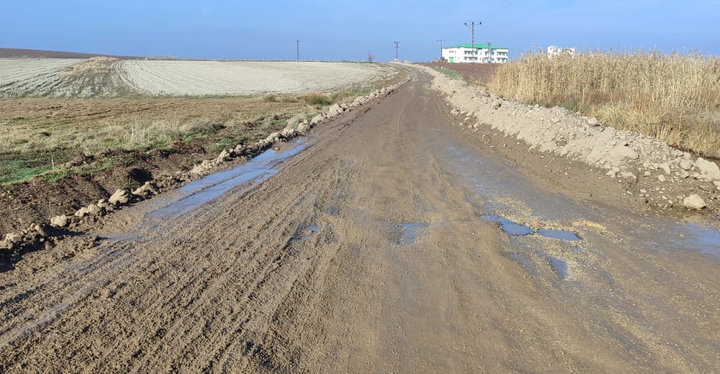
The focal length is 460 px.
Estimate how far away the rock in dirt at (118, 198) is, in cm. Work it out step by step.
Endpoints: (108, 198), (130, 198)
True span ≈ 35.8 cm
Span in pixels = 130 - 108 = 22 px
Distance from the camera = focal length × true span / span in pixels = 460 × 35.8 / 22 = 748.5 cm
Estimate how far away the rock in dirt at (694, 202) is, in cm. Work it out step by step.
Endpoints: (682, 203), (706, 203)
True span ≈ 35.7 cm
Span in pixels = 706 - 682 = 24 px
Distance from the camera = focal length × true span / span in pixels = 460 × 35.7 / 24 = 684.2 cm
